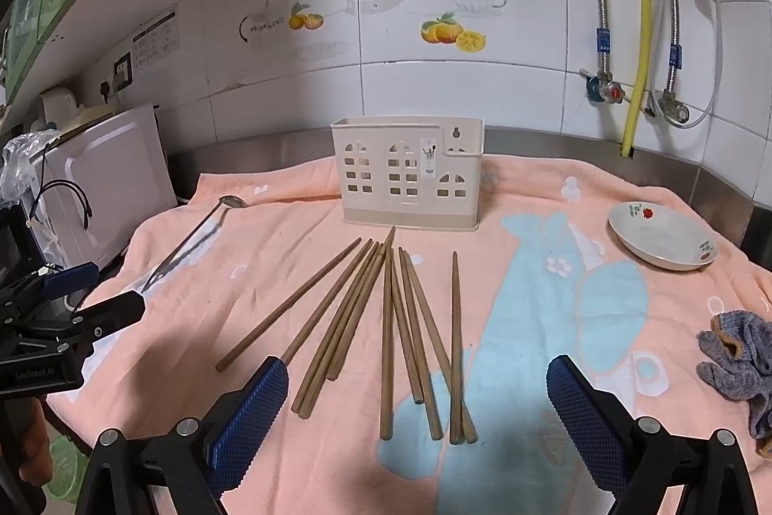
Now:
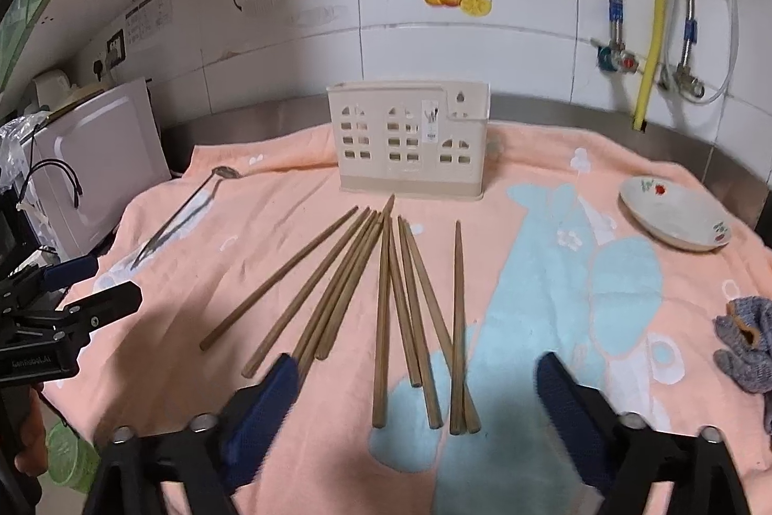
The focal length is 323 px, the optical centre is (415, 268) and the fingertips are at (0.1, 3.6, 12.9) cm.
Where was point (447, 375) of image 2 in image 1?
[446, 393]
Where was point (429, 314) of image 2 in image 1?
[429, 338]
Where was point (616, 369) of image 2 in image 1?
[601, 384]
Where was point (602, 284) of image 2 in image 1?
[589, 307]
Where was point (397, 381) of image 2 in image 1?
[402, 399]
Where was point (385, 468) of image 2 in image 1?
[392, 475]
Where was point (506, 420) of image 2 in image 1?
[500, 431]
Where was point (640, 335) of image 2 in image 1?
[625, 352]
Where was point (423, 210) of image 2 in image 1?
[422, 241]
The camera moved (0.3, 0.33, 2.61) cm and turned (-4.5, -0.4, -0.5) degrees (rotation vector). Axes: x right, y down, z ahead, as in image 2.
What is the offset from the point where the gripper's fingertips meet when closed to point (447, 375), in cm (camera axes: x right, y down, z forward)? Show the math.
Same point in image 1: (446, 393)
Lens distortion: too large to triangulate
Depth: about 20.8 cm
Right of the camera: about 2.2 cm
Down from the camera: about 7.2 cm
Offset = (right, down, depth) - fingertips = (2.2, 7.2, 20.8) - (0.1, 3.6, 12.9) = (2.1, 3.6, 7.9) cm
Would closing now pinch that exact spot? no
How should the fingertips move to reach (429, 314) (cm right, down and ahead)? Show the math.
Same point in image 1: (429, 338)
Lens distortion: small
With the camera's turn undone = (429, 338) rotated by (4.5, 0.4, 0.5) degrees = (431, 312)
Disparity in x = 431 - 429 = 2 px, too small to triangulate
Depth: about 25.2 cm
Right of the camera = (x - centre x) * depth / focal length = (429 - 415) * 25.2 / 323 = 1.1 cm
Down from the camera = (y - centre y) * depth / focal length = (314 - 268) * 25.2 / 323 = 3.6 cm
Offset = (right, down, depth) - fingertips = (1.1, 3.6, 25.2) - (0.1, 3.6, 12.9) = (1.0, 0.0, 12.3) cm
Would closing now pinch that exact spot? no
